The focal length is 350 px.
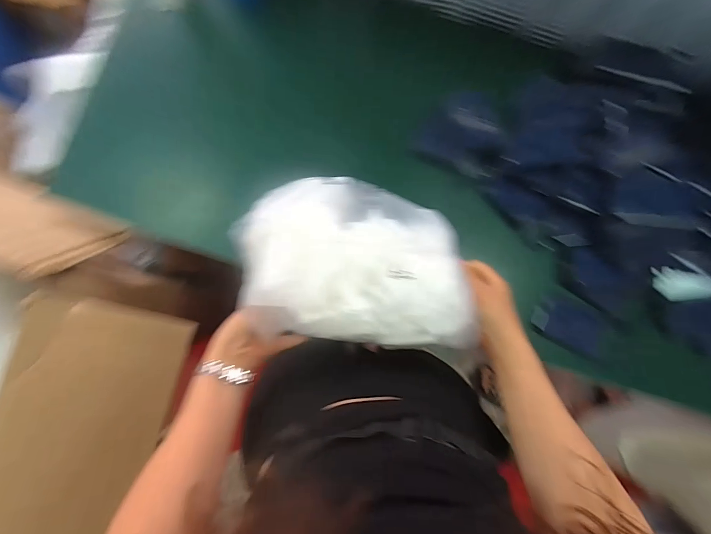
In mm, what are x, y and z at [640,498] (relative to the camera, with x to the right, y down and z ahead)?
(668, 540, 815)

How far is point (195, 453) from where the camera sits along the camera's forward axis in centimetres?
35.9

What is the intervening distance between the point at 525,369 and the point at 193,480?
0.373 meters

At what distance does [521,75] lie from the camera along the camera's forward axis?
0.615 meters

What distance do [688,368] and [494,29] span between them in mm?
683

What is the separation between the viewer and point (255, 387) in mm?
539

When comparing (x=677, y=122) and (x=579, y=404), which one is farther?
(x=579, y=404)

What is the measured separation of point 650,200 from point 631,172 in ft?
0.194

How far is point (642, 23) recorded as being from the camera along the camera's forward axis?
55.6 cm

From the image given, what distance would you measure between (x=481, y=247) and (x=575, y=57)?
33.6 cm

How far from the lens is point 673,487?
0.753 metres

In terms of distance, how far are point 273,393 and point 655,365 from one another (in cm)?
65.0

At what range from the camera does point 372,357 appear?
0.563 meters

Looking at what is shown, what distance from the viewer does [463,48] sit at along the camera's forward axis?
2.192ft

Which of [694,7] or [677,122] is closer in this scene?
[694,7]

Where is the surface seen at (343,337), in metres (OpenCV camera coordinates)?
(-0.013, 0.081, 0.400)

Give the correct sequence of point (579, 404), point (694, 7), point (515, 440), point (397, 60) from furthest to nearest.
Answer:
point (579, 404) > point (397, 60) > point (694, 7) > point (515, 440)

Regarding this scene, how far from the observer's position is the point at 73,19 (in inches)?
56.81

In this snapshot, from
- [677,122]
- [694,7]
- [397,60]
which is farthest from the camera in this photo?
[397,60]

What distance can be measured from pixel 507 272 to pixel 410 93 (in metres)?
0.419

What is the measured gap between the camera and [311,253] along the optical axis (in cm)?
38.3

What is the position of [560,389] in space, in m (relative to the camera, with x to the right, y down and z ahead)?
(0.758, 0.450, 1.285)

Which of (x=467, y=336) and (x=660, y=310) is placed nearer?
(x=467, y=336)
